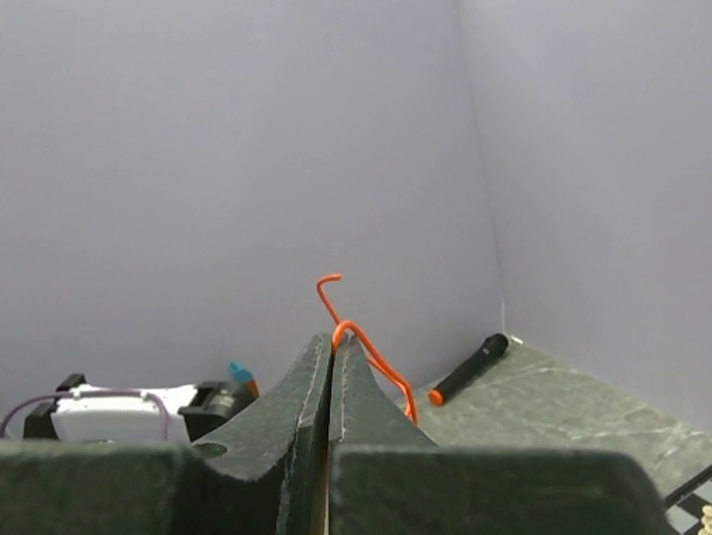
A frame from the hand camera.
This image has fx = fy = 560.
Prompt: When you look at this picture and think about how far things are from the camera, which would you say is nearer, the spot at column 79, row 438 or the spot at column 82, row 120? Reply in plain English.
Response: Between the spot at column 79, row 438 and the spot at column 82, row 120, the lens is nearest to the spot at column 79, row 438.

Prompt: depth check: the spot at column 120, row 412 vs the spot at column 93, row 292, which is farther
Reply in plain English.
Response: Of the pair the spot at column 120, row 412 and the spot at column 93, row 292, the one farther out is the spot at column 93, row 292.

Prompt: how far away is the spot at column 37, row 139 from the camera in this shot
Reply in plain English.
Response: The camera sees the spot at column 37, row 139 at a depth of 808mm.

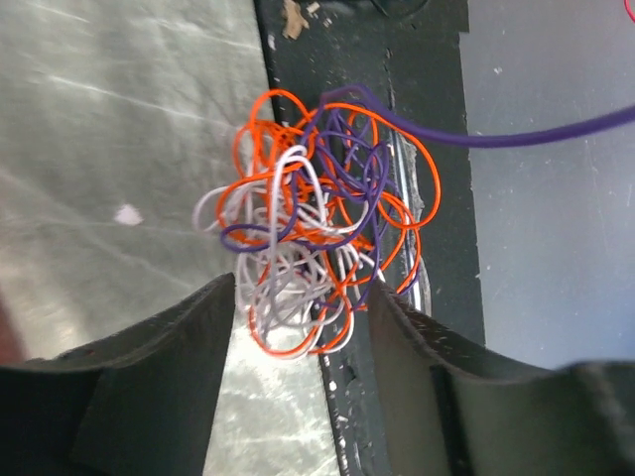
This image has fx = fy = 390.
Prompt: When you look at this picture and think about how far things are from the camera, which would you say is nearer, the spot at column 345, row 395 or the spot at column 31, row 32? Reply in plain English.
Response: Between the spot at column 345, row 395 and the spot at column 31, row 32, the lens is nearest to the spot at column 31, row 32.

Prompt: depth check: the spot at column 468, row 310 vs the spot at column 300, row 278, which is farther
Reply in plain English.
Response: Of the pair the spot at column 468, row 310 and the spot at column 300, row 278, the one farther out is the spot at column 468, row 310.

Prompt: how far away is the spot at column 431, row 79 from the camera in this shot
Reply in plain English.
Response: The camera sees the spot at column 431, row 79 at a depth of 216mm.

